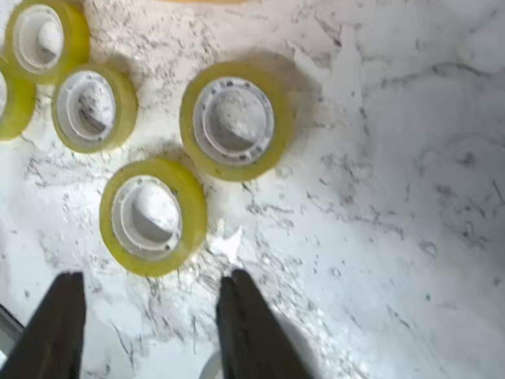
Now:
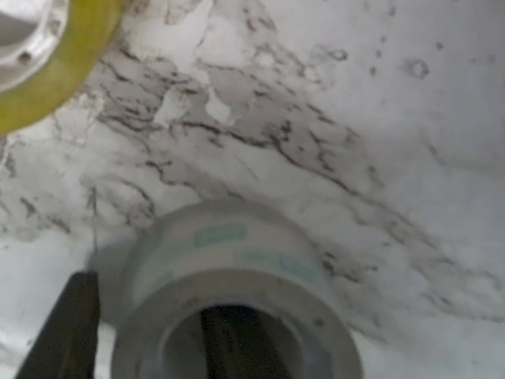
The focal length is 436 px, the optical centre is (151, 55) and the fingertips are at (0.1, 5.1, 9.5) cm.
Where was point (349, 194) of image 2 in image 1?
[314, 338]
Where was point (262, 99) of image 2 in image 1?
[267, 280]
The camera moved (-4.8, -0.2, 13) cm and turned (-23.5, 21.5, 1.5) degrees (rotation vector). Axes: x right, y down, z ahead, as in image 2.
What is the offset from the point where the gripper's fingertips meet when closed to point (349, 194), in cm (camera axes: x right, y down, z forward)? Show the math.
Same point in image 1: (314, 338)
Lens distortion: small
With the camera's turn undone = (314, 338) rotated by (23.5, -21.5, -1.5) degrees = (135, 116)
Disparity in x = 135 − 349 = -214 px
Pixels from centre = 135 − 151 = -16 px
Depth = (focal length × move right − pixels from centre × move ahead) / disparity = (436 × (-4.8) − (-16) × 13) / (-214) = (-2092.8 − (-208)) / (-214) = -1884.8 / (-214) = 8.8 cm
Right of the camera ≈ 4.0 cm
Down from the camera ≈ 2.6 cm
Offset = (right, down, depth) − fingertips = (4.0, 2.6, 8.8) − (0.1, 5.1, 9.5) = (3.9, -2.5, -0.7) cm
If I closed now, would that point be between the fingertips? no
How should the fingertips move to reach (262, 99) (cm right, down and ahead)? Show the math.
Same point in image 1: (267, 280)
Lens distortion: small
With the camera's turn undone = (267, 280) rotated by (23.5, -21.5, -1.5) degrees = (98, 79)
Disparity in x = 98 − 262 = -164 px
Pixels from centre = 98 − 151 = -53 px
Depth = (focal length × move right − pixels from centre × move ahead) / disparity = (436 × (-4.8) − (-53) × 13) / (-164) = (-2092.8 − (-689)) / (-164) = -1403.8 / (-164) = 8.6 cm
Right of the camera = (x − centre x) × depth / focal length = (262 − 151) × 8.6 / 436 = 2.2 cm
Down from the camera = (y − centre y) × depth / focal length = (99 − 55) × 8.6 / 436 = 0.9 cm
Offset = (right, down, depth) − fingertips = (2.2, 0.9, 8.6) − (0.1, 5.1, 9.5) = (2.1, -4.2, -0.9) cm
If I closed now, would that point be between the fingertips? no
